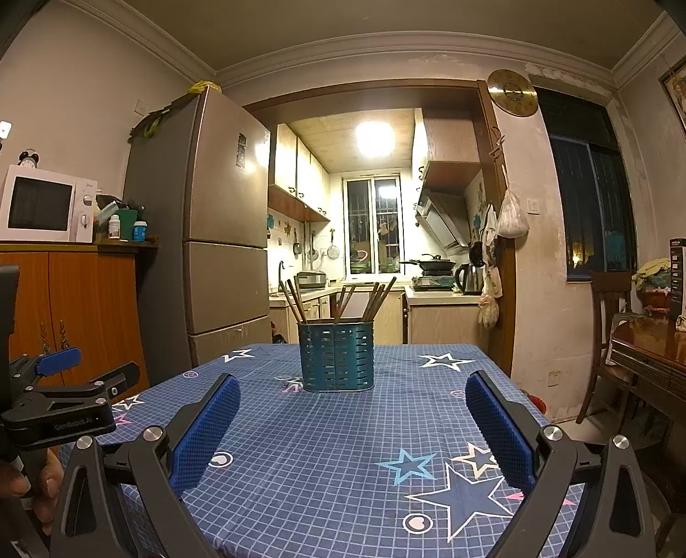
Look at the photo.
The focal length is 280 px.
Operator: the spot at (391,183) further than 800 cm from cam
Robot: nope
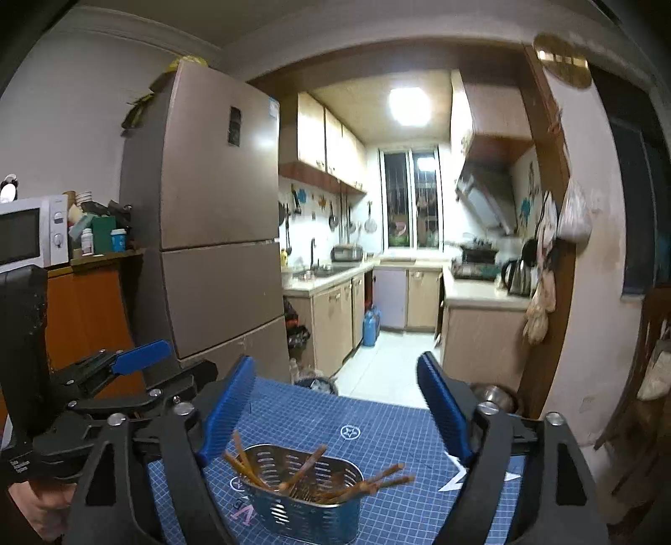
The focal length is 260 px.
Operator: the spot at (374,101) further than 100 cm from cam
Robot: yep
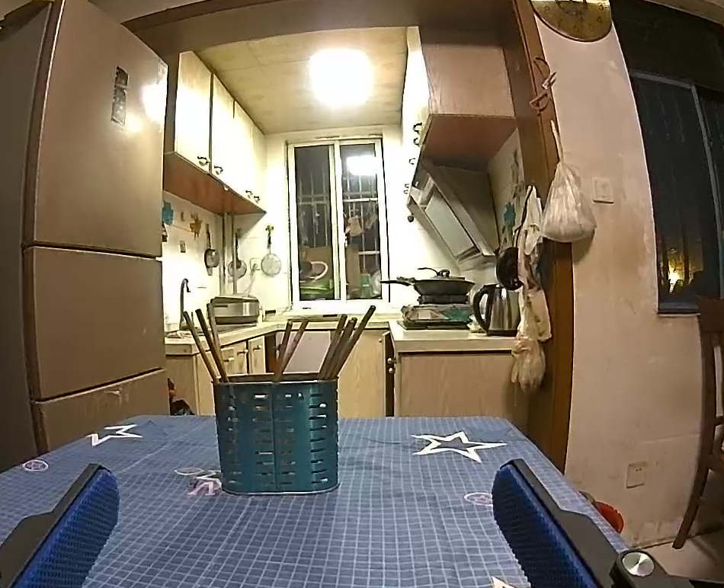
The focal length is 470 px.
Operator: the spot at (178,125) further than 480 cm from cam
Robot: nope
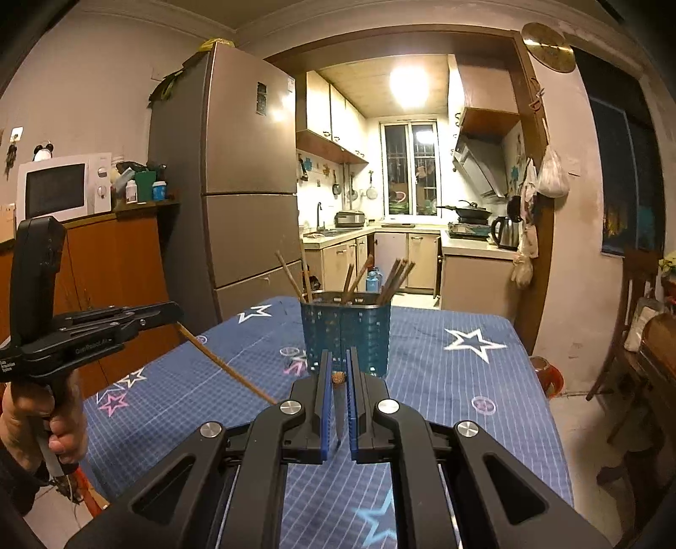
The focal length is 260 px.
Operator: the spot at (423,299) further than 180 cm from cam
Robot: yep
